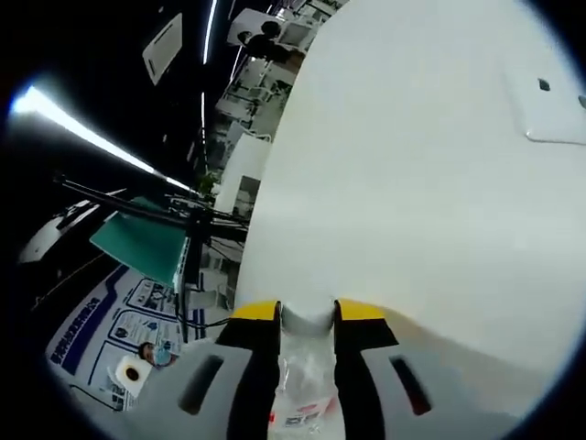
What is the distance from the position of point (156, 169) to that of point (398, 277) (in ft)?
15.484

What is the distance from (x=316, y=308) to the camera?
0.101m

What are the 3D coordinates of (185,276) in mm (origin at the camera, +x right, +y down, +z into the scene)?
(-270, 143, 365)

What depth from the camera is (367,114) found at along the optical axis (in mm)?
159

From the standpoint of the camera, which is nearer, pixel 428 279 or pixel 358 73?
pixel 428 279

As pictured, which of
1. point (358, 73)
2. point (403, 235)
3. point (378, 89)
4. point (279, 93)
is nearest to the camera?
point (403, 235)

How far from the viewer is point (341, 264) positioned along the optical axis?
14.8cm

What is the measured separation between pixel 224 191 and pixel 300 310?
189.2 cm

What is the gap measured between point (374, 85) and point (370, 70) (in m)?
0.034

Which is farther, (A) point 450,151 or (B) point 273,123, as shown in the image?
(B) point 273,123

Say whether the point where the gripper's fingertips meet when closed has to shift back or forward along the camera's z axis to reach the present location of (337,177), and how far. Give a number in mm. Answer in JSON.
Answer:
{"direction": "forward", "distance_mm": 53}

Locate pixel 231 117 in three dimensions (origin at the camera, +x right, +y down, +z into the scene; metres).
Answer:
(-1.790, -2.375, 4.117)

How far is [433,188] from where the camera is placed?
92 millimetres

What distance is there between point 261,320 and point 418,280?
3.35 inches

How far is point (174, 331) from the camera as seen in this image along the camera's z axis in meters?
1.582

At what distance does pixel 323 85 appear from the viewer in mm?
268

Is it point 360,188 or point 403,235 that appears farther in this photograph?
point 360,188

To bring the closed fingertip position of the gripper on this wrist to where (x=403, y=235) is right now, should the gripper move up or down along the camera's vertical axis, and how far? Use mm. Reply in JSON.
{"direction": "up", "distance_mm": 42}

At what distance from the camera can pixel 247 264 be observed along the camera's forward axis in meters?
0.387

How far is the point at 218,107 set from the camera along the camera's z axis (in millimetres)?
3912

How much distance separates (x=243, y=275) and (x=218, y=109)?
4871 millimetres

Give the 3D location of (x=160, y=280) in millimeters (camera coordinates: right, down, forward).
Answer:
(-316, 148, 321)

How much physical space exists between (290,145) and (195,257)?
0.365m

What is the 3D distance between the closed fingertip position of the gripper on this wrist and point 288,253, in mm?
111

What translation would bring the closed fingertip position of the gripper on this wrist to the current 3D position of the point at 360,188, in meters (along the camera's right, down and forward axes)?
(0.034, -0.076, 0.022)

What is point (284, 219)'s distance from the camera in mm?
271

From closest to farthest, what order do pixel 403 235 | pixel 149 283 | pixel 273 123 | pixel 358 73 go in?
pixel 403 235
pixel 358 73
pixel 149 283
pixel 273 123
